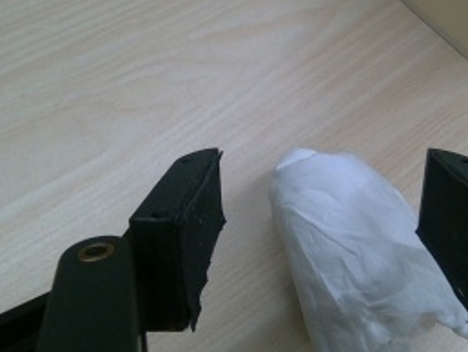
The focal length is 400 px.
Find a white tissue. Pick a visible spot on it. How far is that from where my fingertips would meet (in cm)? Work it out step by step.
Where the fingertips would meet: at (323, 186), depth ≈ 11.4 cm
White tissue: at (374, 291), depth ≈ 10.8 cm
Ahead = object depth − fingertip depth = 10.8 − 11.4 = -0.6 cm
Right of the fingertips ≈ 1.4 cm
Down from the fingertips ≈ 2.9 cm
Distance = √(ahead² + right² + down²) = √((-0.6)² + 1.4² + 2.9²) = 3.3 cm
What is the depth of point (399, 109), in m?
0.176
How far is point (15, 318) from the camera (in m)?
0.062
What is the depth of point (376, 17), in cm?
19.9
